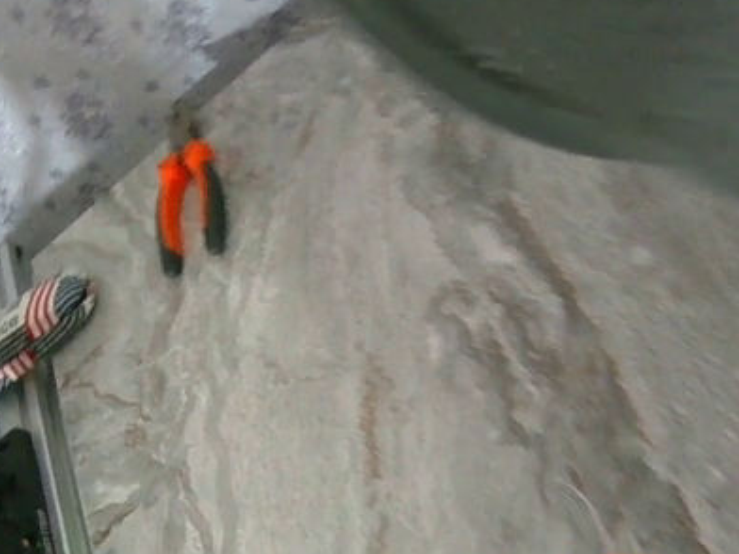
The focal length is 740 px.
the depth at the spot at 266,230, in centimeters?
51.0 cm.
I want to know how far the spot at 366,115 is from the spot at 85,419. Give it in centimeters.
28.8 cm.
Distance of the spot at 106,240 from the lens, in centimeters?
60.3 cm.
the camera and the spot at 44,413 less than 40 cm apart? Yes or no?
No.
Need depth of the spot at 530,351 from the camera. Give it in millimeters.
368 mm.
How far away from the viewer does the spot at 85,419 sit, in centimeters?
51.6 cm.
